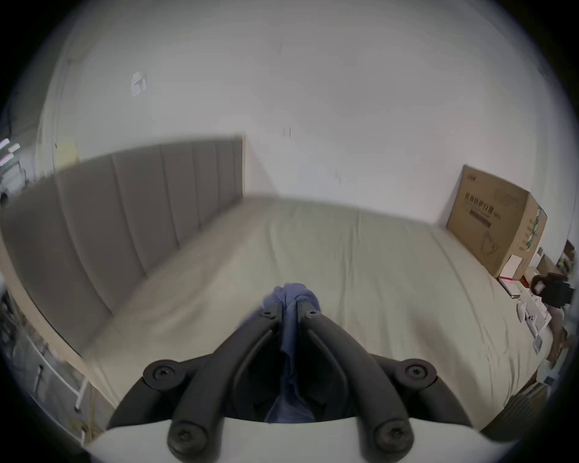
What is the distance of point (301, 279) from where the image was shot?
1.401 feet

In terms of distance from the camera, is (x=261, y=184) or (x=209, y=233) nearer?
(x=209, y=233)

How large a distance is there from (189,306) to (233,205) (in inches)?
22.28

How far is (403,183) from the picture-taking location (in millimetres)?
918

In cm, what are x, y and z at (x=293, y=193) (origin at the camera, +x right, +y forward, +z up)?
(2.2, 104.6, 23.3)

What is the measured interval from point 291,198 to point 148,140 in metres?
1.31

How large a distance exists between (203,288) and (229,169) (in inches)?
25.59

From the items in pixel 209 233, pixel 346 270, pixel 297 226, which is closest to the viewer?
pixel 346 270

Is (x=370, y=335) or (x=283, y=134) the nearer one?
(x=370, y=335)

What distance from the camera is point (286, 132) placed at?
0.90 metres

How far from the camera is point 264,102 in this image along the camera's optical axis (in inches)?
32.20

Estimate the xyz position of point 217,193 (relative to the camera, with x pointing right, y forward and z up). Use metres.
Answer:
(-0.331, 0.740, 0.173)

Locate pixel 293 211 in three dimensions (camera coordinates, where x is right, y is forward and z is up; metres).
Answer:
(0.019, 0.796, 0.092)

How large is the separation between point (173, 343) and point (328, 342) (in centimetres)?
32.7

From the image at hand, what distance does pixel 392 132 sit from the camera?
2.581ft

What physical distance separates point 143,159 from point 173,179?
13.7 centimetres

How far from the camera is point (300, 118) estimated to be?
844 mm

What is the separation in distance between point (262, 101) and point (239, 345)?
110.7 cm

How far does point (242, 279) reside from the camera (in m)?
0.41

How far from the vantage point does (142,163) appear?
0.32 metres

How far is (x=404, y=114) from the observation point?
2.332 feet

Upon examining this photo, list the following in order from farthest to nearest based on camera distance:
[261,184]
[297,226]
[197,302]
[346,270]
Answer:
[261,184], [297,226], [346,270], [197,302]

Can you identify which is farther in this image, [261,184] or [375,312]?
[261,184]
